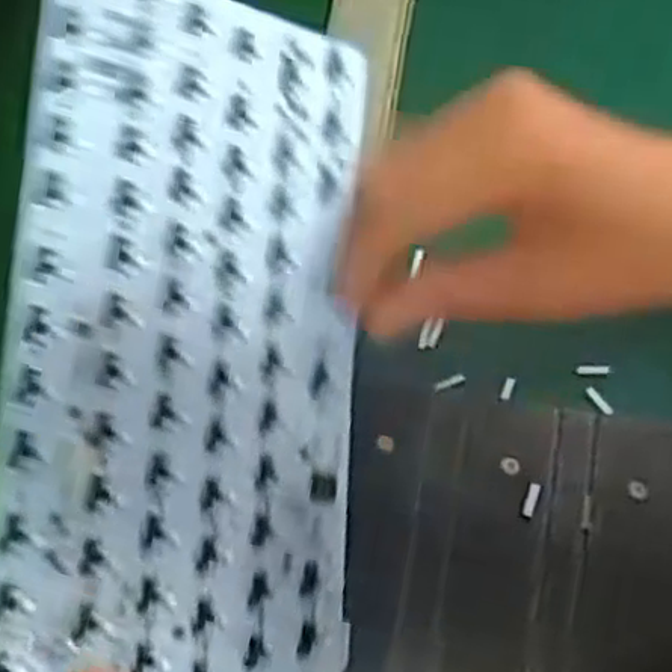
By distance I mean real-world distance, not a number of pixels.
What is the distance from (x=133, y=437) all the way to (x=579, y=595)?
0.684 feet

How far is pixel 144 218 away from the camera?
1.050 ft

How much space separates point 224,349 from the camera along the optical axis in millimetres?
326

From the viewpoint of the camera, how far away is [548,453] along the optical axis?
435 millimetres

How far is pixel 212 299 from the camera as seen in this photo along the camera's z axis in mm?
327

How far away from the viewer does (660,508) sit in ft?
1.401

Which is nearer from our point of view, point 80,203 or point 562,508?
point 80,203

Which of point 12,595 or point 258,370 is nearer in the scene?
point 12,595

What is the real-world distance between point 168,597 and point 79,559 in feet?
0.101

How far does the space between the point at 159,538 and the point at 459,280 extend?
117 millimetres

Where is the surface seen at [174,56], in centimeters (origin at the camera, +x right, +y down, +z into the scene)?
(-5.4, -9.3, 34.1)

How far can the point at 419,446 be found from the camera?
1.417 feet

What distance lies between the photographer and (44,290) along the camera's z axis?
11.59 inches

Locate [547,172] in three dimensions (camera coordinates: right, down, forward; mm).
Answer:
(51, -39, 255)

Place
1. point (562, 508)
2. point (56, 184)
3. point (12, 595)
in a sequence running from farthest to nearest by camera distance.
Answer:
point (562, 508) > point (56, 184) > point (12, 595)

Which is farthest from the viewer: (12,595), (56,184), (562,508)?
(562,508)

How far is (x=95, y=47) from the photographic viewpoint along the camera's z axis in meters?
0.326

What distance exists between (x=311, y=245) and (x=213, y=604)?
0.128 meters

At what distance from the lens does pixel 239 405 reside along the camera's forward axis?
323mm

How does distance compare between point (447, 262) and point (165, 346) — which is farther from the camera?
point (165, 346)

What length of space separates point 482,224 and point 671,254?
50mm

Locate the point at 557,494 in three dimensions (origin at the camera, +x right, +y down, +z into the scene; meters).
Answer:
(0.093, 0.067, 0.428)

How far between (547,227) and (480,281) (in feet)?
0.071
